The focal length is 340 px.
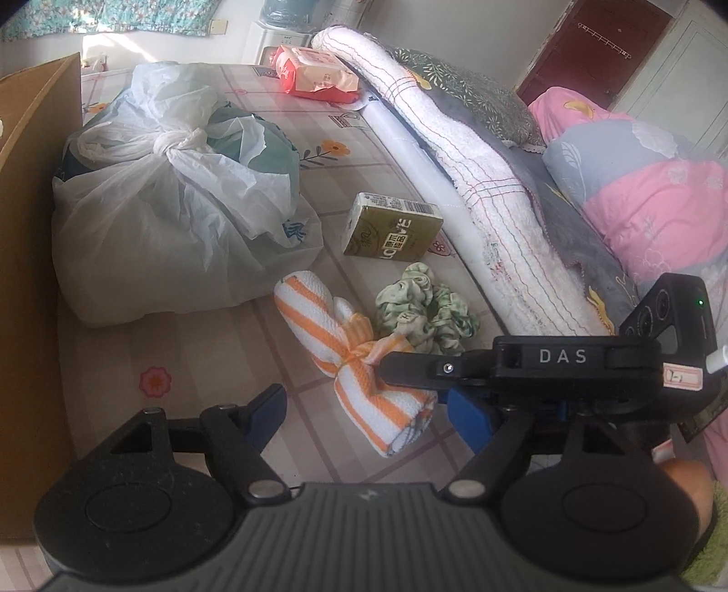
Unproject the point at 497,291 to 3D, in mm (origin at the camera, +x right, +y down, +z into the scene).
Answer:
(130, -22, 325)

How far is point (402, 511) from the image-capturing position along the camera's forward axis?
54 mm

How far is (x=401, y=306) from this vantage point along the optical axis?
0.779 ft

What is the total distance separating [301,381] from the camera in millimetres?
214

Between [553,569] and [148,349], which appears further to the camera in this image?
[148,349]

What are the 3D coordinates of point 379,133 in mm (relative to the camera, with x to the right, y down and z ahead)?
(16, -256, 439)

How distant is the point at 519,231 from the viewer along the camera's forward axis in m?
0.333

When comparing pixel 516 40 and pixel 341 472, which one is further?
pixel 516 40

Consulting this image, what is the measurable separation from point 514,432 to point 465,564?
49 millimetres

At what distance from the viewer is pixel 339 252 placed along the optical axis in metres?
0.285

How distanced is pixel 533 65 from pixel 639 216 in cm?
271.0

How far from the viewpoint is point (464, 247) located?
1.170ft

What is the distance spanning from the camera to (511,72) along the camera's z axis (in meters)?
2.114

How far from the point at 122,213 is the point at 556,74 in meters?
3.071

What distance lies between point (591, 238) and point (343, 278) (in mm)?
448

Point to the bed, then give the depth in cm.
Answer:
[191, 346], 20.0 cm

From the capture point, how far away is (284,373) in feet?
0.703

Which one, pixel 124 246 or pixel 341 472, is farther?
pixel 341 472

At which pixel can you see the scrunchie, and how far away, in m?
(423, 310), 0.246 m

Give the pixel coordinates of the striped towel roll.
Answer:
(351, 360)
